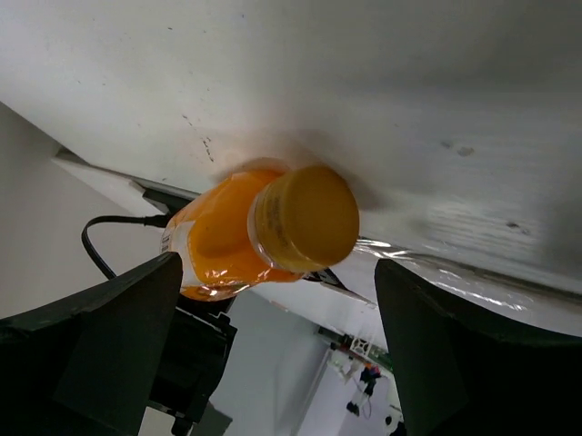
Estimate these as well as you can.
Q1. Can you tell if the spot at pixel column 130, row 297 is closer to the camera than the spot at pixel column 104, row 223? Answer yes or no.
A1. yes

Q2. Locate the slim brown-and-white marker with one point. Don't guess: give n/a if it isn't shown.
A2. n/a

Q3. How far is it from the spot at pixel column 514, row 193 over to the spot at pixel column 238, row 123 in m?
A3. 0.102 meters

